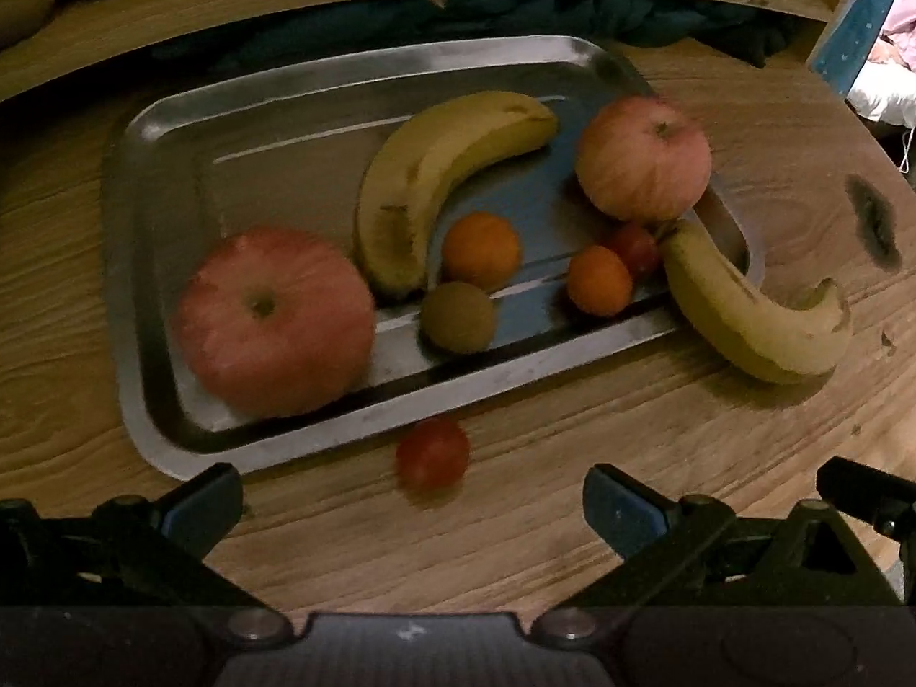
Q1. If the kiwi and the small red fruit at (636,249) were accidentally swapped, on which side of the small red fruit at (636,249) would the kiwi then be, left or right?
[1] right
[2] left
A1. 1

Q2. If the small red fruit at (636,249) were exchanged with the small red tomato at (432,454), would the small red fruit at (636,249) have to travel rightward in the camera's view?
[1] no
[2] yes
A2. 1

